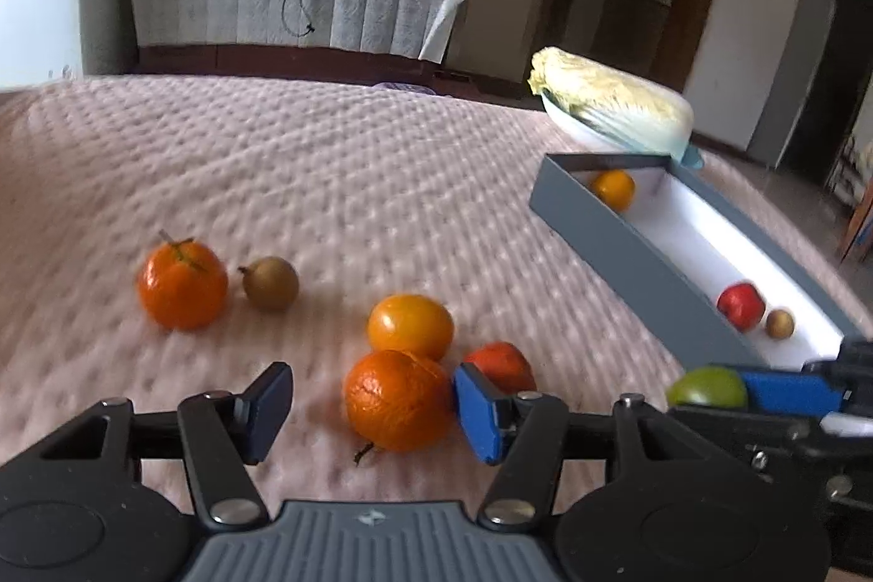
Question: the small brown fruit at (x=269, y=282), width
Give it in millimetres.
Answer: Around 25mm

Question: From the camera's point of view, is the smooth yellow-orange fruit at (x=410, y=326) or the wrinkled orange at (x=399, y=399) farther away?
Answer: The smooth yellow-orange fruit

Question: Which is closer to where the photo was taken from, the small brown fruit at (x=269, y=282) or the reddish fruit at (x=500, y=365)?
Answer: The reddish fruit

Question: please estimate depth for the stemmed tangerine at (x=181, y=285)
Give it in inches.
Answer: Around 6.9in

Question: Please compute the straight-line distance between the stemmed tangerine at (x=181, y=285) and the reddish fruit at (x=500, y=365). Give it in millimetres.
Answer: Around 126mm

